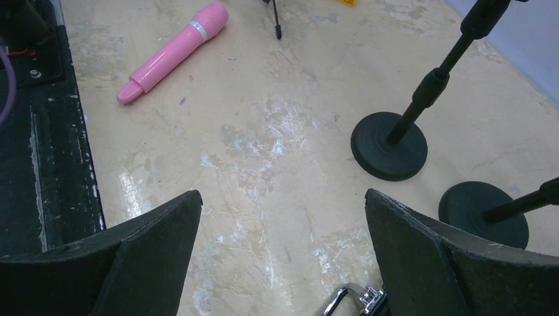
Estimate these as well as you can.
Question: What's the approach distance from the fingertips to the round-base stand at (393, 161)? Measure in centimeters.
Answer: 18.8 cm

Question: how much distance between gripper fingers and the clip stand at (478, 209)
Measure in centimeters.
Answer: 33.8 cm

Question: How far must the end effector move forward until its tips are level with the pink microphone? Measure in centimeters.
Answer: 40.3 cm

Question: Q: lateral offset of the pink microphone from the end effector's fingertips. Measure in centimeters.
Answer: left by 12.6 cm

